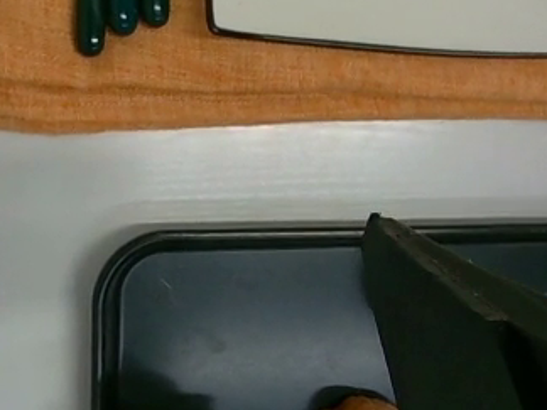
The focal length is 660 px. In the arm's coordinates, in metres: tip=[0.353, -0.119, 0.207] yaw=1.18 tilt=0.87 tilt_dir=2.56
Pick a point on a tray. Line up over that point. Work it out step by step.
Tray: at (232, 333)
Going straight down, the gripper lands at: (102, 175)
Error right in the image: about 0.071 m
Error up in the image: about -0.090 m
Image right, in the arm's axes = (cos(yaw), sin(yaw)) = (cos(1.18), sin(1.18)) = (0.381, 0.925)
Image up, in the arm's axes = (-sin(yaw), cos(yaw)) = (-0.925, 0.381)
Move = error right * image right + error up * image up = 0.071 * (0.381, 0.925) + (-0.090) * (-0.925, 0.381) = (0.110, 0.031) m
Target = tip + move = (0.353, -0.119) + (0.110, 0.031) = (0.463, -0.088) m
Length of the move = sqrt(0.110^2 + 0.031^2) = 0.114 m
Already lined up (within 0.02 m)? 0.114 >= 0.02, so no
